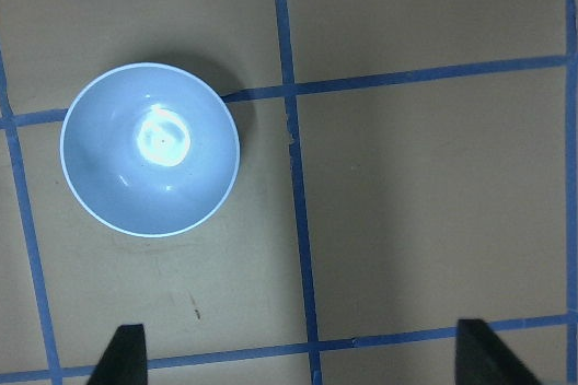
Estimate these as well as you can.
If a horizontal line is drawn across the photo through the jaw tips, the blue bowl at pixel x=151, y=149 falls above it.
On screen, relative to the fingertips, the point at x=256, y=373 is lower.
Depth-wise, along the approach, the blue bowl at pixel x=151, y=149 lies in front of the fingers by 28 cm.
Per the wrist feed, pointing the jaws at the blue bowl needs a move up.
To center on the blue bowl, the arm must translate left.
